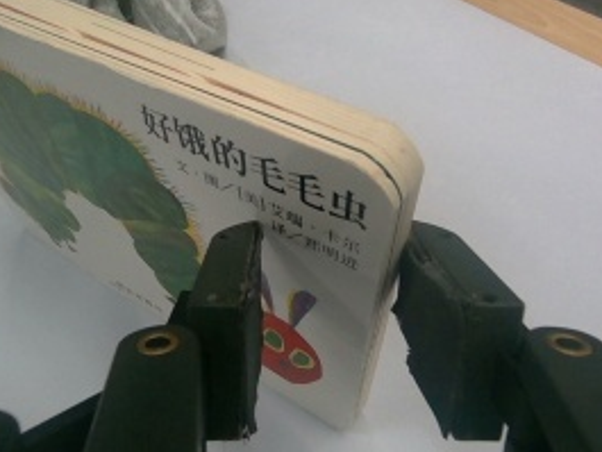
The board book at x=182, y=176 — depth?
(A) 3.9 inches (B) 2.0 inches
A
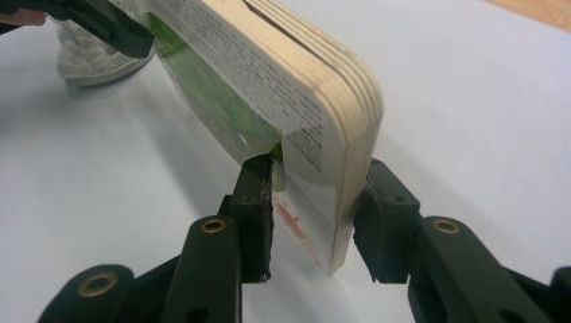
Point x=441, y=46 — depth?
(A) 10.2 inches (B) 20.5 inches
A
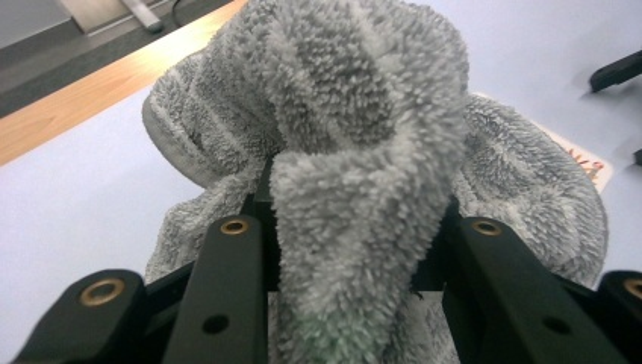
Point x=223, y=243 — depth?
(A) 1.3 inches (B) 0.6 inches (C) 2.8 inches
C
